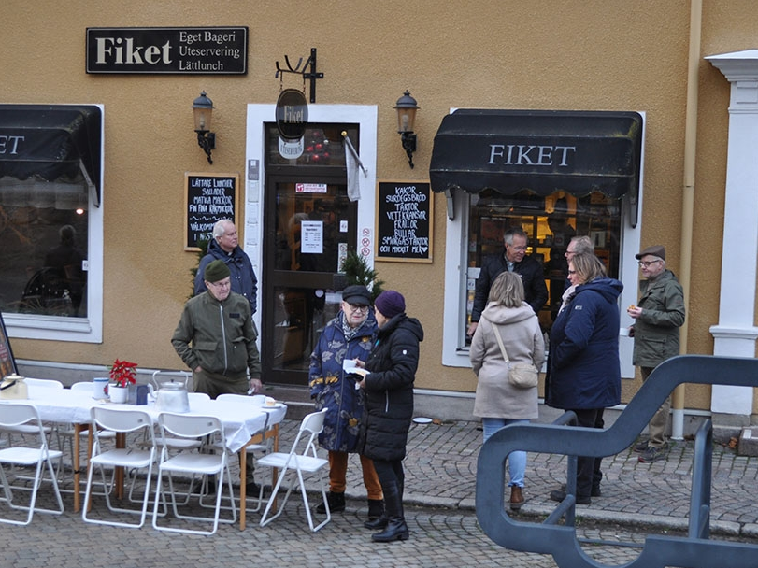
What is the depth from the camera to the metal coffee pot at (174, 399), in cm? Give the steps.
Opposite edges: (156, 397), (188, 397)
Actual size across the view: about 22.0 cm
Size in the image = 188 - 156 = 32 px
Focal length: about 1180 px
Depth = focal length * actual size / size in the image = 1180 * 22.0 / 32 = 811.2 cm
